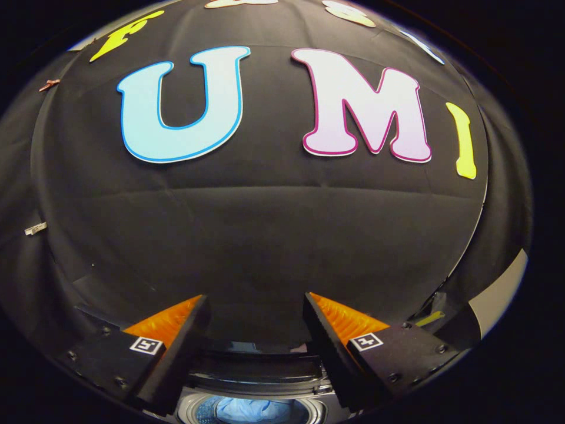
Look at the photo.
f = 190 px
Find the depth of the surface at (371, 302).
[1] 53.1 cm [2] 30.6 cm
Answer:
1
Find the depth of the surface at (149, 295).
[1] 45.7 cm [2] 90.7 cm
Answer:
1
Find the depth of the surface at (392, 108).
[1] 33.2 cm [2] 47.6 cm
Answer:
1
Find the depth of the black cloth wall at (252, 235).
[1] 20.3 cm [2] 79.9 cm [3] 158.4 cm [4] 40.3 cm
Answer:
4
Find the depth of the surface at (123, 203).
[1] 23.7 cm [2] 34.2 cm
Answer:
2
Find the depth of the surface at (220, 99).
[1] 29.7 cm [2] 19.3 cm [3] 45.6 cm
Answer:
1
